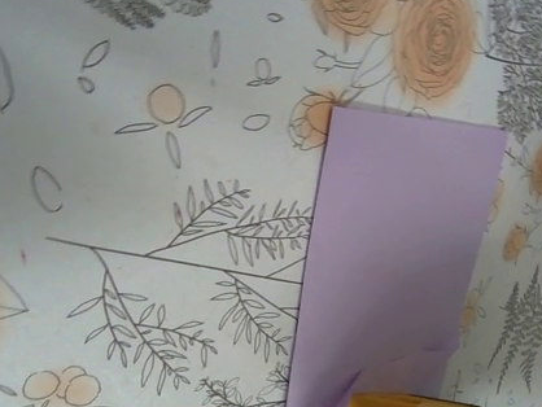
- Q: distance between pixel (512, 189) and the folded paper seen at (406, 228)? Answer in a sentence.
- Between pixel (512, 189) and the folded paper seen at (406, 228), the distance is 0.069 m.
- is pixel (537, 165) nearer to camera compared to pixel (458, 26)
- nope
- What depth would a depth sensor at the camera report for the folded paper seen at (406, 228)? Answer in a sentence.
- The folded paper seen at (406, 228) lies at roughly 0.189 m from the camera.
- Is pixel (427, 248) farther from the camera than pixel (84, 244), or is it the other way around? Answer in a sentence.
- As for pixel (427, 248) and pixel (84, 244), the farther away is pixel (427, 248).
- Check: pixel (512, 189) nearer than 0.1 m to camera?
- nope
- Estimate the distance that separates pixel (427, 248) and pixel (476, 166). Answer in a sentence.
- The distance of pixel (427, 248) from pixel (476, 166) is about 0.039 m.
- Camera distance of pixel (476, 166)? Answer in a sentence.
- The range from the camera to pixel (476, 166) is 0.203 m.
